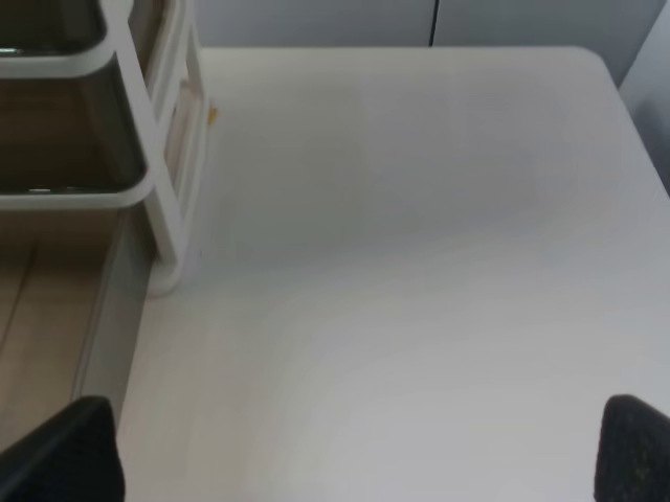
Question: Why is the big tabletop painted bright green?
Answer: It isn't green; it's white.

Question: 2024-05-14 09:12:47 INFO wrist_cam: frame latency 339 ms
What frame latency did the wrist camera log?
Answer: The logged frame latency was 339 ms.

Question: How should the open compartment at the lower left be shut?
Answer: Push its front gently and straight in, keeping the gripper clear of the gap.

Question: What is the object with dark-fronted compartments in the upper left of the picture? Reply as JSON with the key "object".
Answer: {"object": "drawer unit"}

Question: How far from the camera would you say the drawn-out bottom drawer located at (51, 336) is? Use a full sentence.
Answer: Looking through the camera, the drawn-out bottom drawer located at (51, 336) is about 41.3 centimeters away.

